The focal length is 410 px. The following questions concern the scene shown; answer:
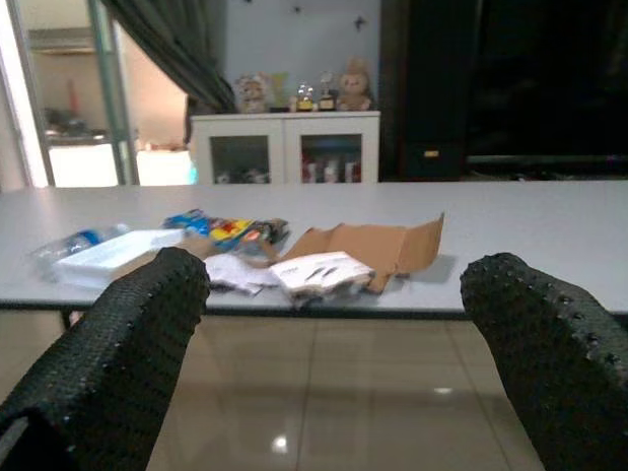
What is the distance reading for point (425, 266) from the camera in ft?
1.515

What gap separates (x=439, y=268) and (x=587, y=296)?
0.437 meters

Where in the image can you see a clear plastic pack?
[61, 251]

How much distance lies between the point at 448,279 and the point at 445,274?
13mm

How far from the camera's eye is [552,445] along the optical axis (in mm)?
72

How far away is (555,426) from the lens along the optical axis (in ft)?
0.233

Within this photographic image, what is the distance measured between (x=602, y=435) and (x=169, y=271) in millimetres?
80

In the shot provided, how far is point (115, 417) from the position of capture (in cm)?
6.0

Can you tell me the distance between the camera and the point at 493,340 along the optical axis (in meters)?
0.092

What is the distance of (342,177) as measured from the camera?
1.494 metres

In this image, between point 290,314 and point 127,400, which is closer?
point 127,400

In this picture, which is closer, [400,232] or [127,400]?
[127,400]

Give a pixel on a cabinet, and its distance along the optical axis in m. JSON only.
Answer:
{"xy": [286, 147], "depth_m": 1.461}

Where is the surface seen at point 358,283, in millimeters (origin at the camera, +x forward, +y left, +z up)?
(422, -45, -50)

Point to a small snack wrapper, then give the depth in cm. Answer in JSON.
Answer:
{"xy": [224, 228], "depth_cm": 63.2}

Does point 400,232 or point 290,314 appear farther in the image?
point 400,232

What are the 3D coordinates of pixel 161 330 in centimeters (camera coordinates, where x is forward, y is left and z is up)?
(7.5, 2.8, -1.7)

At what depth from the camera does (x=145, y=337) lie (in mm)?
69

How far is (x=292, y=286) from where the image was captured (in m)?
0.414
